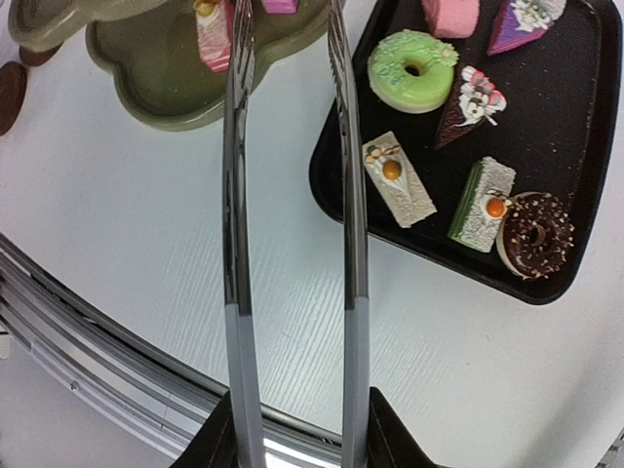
The forward distance from the fingertips along the gripper's pointing direction to the chocolate doughnut located at (x=533, y=239) is 5.4 in.
For the fingertips to be even with the pink roll located at (x=451, y=19), the arm must advance 8.0 in.
To reach the chocolate doughnut located at (x=533, y=239), the hand has to go right.
In the wrist camera view, aligning the jaws with the green doughnut located at (x=408, y=51) takes a move of 3.2 in right and 4.5 in up.
The axial distance from the jaws to the green doughnut located at (x=408, y=51) is 7.8 in.
